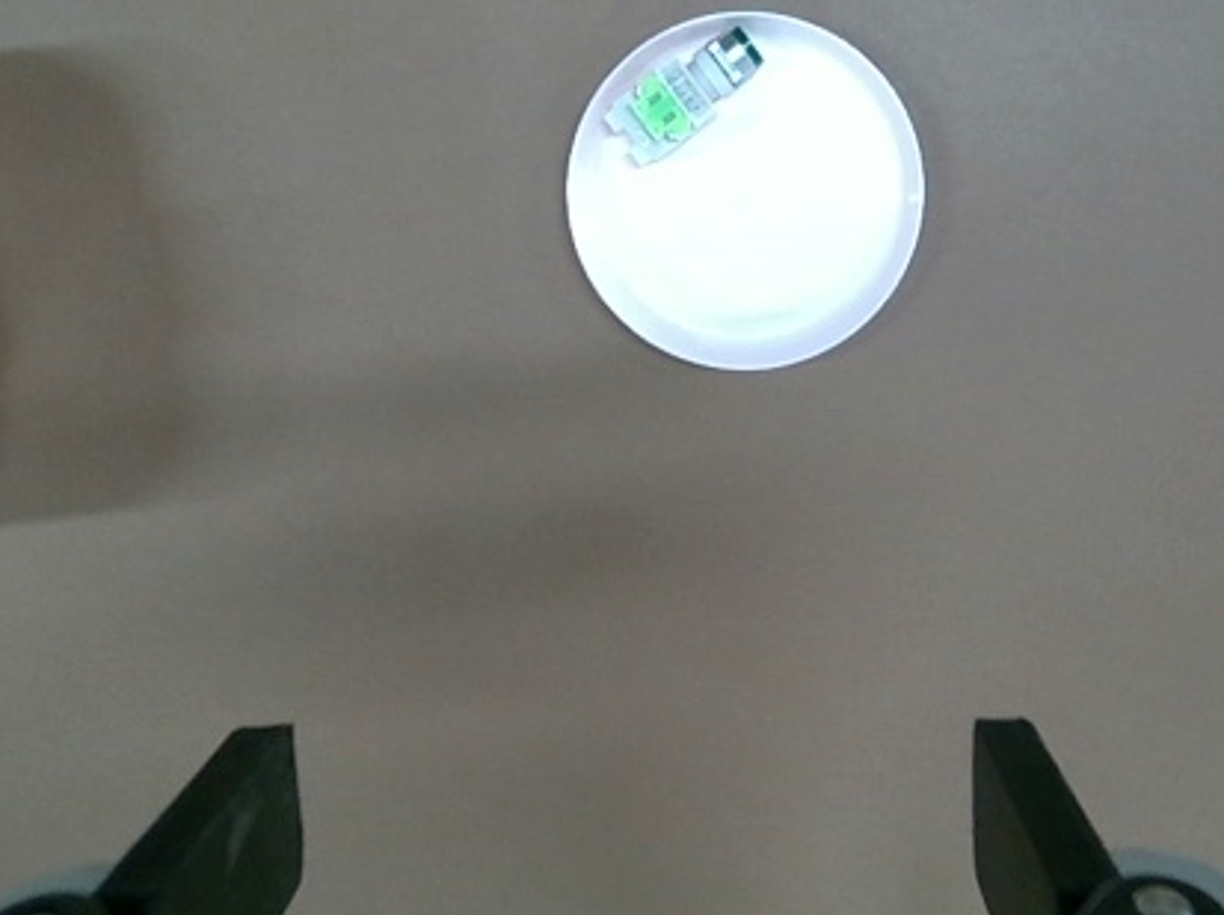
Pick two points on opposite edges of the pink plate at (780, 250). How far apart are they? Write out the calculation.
Real size: about 18.5 cm
Edges: (567, 192), (926, 192)
Size in pixels = 926 - 567 = 359 px
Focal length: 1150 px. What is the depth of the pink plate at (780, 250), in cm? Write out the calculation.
Distance from the camera = focal length * real size / size in pixels = 1150 * 18.5 / 359 = 59.3 cm
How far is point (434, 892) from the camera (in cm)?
66.9
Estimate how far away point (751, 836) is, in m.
0.656
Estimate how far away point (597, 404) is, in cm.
62.6
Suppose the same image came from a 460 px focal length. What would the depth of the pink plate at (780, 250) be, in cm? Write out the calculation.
Distance from the camera = focal length * real size / size in pixels = 460 * 18.5 / 359 = 23.7 cm
